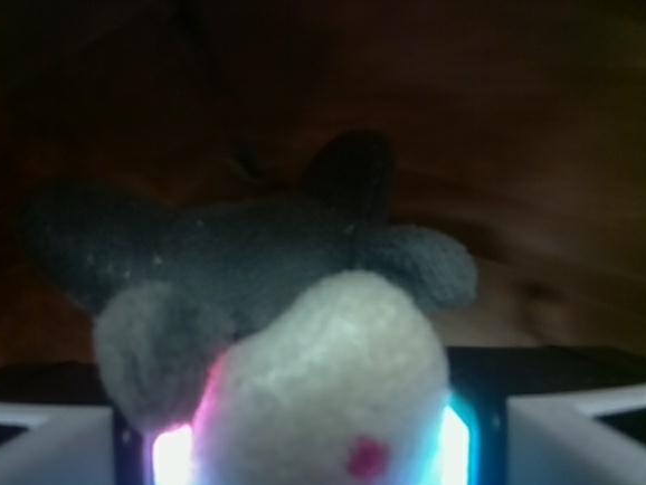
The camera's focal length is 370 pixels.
depth of the spot at 515,203
Reply in plain English.
Its depth is about 10.8 cm.

If you stretched a string from the spot at 567,327 straight to the spot at 589,251, how long would it be? Reply in plain English.
I'd say 2.3 cm.

From the camera, how far is the spot at 606,249? Reply in plain English.
It's 10.7 cm away.

Looking at this photo, what's the depth of the spot at 494,298? Reply in plain English.
That's 11.3 cm.

How far is the spot at 515,203 to the spot at 512,304? Reply in plain English.
About 3.0 cm, straight-line.

